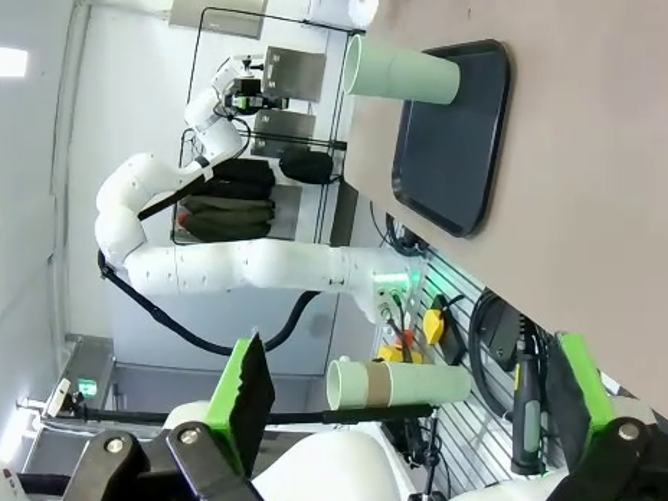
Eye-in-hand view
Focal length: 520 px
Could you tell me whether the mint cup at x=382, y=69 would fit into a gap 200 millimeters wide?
yes
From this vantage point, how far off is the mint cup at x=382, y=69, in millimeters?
689 millimeters
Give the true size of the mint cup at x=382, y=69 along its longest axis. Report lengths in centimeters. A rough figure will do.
17 centimeters
